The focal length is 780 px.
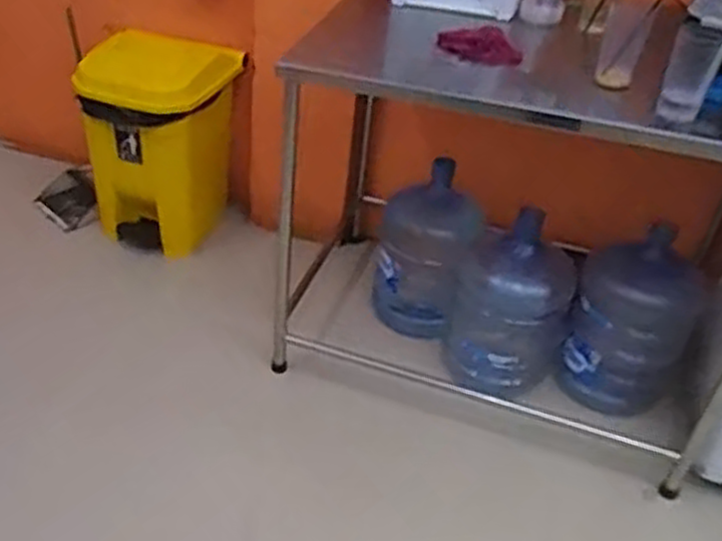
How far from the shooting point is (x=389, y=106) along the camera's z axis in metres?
1.950

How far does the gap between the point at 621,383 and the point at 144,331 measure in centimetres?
119.3

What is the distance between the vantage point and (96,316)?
2.164 meters

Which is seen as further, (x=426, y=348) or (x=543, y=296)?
(x=426, y=348)

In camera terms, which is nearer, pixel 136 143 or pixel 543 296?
pixel 543 296

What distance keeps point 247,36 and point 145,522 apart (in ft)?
4.118

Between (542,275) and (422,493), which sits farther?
(422,493)

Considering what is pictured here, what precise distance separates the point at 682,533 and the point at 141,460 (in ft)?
4.129

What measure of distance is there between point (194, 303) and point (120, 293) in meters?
0.246

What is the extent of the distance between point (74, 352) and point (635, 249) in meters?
1.453

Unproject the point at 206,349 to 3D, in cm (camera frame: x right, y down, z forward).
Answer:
(-41.0, 20.7, 202.8)

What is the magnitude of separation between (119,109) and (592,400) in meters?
1.319

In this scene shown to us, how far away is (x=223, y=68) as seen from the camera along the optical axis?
1955 mm

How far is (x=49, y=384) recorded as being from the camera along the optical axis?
6.820 feet

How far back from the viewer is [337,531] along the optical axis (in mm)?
1953

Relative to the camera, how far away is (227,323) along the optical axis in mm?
2023

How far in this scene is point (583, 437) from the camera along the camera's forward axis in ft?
5.763

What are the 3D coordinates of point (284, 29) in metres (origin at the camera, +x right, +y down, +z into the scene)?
(-0.196, -0.605, 1.957)

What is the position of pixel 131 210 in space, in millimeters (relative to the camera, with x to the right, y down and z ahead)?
(-650, -170, 2151)

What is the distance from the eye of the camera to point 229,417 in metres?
1.948

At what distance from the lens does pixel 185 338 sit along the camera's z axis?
81.40 inches
